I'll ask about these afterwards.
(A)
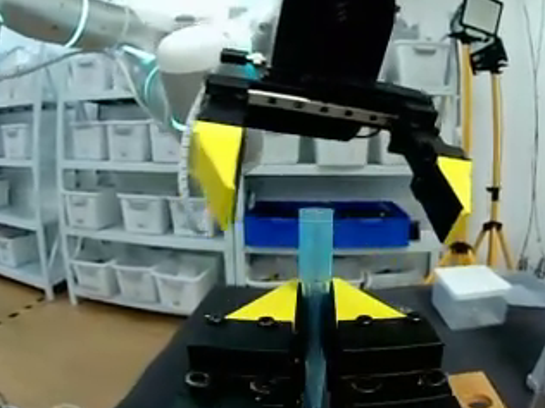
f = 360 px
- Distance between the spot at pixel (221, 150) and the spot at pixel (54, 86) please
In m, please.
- 2.65 m
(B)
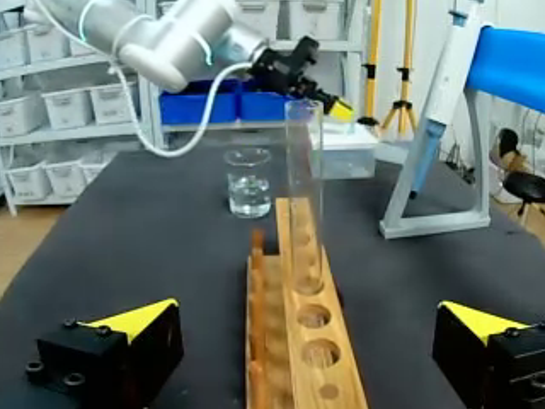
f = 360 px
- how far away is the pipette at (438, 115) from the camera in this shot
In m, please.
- 0.32 m
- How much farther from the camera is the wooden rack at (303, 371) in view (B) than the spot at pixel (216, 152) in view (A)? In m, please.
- 0.05 m
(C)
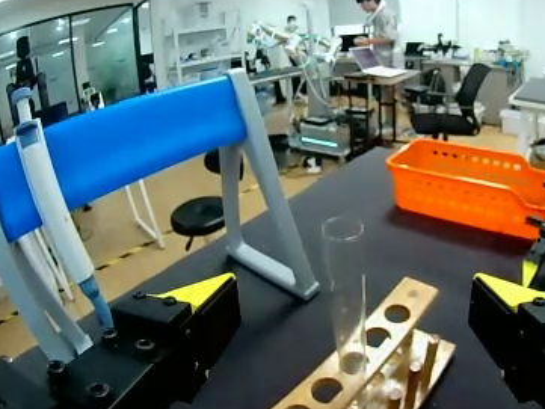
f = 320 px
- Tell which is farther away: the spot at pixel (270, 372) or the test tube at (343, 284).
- The spot at pixel (270, 372)
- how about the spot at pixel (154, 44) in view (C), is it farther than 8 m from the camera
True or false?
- False
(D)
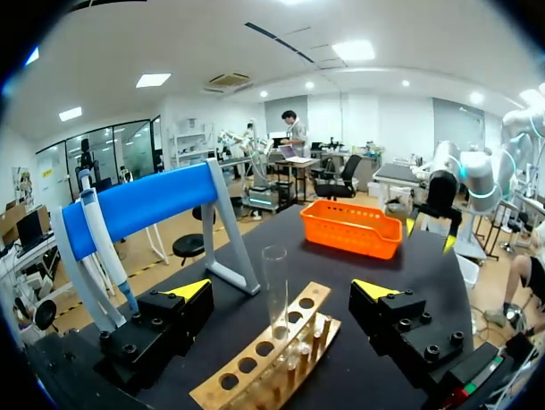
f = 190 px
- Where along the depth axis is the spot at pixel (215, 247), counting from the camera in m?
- 1.98 m
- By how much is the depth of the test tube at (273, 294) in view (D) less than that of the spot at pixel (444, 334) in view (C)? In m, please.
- 0.13 m
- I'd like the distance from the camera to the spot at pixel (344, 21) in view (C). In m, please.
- 5.46 m
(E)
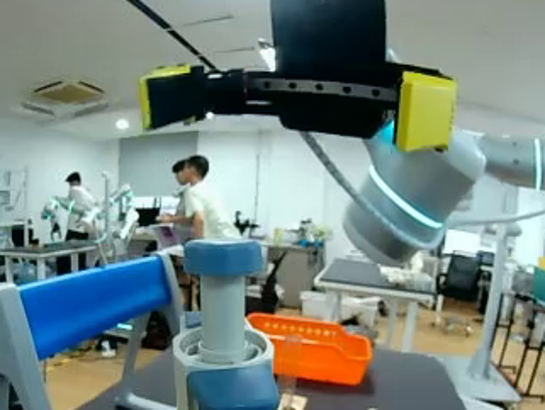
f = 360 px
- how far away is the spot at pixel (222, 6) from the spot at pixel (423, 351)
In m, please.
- 3.34 m
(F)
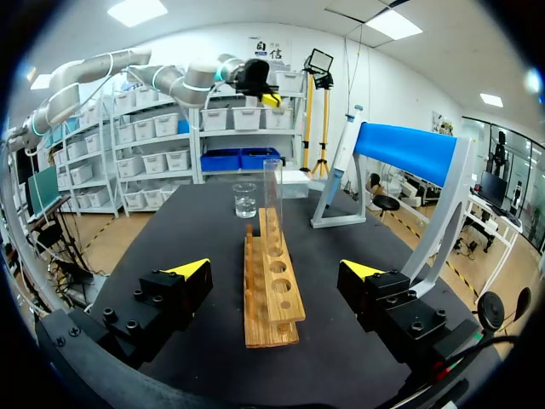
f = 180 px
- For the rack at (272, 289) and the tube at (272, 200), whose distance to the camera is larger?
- The tube
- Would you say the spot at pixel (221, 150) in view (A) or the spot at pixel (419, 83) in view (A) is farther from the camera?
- The spot at pixel (419, 83) in view (A)
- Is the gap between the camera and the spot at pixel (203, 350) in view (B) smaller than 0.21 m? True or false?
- False
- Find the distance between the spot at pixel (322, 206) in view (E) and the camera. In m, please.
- 5.53 m
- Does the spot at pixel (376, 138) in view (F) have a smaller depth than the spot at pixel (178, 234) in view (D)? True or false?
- True
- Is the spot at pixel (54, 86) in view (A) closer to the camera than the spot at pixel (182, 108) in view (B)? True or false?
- False
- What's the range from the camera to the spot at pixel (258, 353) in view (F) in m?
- 0.17 m
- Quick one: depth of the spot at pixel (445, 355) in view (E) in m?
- 2.84 m
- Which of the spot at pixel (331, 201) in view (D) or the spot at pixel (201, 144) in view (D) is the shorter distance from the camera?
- The spot at pixel (331, 201) in view (D)
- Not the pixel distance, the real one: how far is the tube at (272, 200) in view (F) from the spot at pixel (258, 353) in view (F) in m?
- 0.20 m
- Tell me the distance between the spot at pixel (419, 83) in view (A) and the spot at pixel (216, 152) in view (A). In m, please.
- 1.86 m
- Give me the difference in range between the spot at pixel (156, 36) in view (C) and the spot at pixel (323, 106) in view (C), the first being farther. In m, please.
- 1.29 m
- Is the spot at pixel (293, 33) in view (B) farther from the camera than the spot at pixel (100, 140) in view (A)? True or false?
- False
